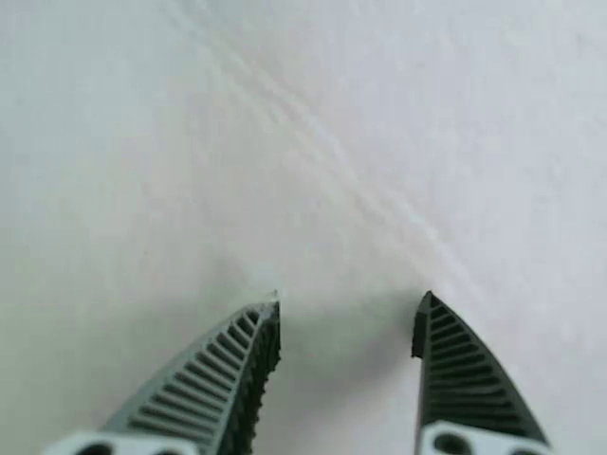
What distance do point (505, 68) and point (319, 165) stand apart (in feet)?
0.209

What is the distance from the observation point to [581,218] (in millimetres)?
129

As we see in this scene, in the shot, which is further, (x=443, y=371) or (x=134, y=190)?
(x=134, y=190)

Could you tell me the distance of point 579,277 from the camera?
5.08 inches

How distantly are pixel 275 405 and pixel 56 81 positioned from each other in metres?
0.127

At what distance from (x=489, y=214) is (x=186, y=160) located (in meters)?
0.096

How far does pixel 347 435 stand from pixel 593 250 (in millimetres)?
94

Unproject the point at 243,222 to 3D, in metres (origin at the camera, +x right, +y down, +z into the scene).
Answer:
(-0.020, -0.005, 0.137)

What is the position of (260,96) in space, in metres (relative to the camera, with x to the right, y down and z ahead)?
(-0.014, -0.045, 0.136)

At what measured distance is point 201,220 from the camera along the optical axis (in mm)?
138

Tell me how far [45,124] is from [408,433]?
0.504ft

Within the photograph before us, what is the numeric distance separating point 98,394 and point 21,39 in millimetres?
120

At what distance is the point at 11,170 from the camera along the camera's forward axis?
0.142 m

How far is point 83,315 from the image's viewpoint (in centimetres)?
14.1

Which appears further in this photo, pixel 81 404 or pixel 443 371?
pixel 81 404

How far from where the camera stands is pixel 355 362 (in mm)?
135

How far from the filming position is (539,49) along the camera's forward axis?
13.0cm

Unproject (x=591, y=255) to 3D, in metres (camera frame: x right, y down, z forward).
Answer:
(0.086, 0.005, 0.129)

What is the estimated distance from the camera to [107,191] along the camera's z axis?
14.0cm

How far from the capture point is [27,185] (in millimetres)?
142
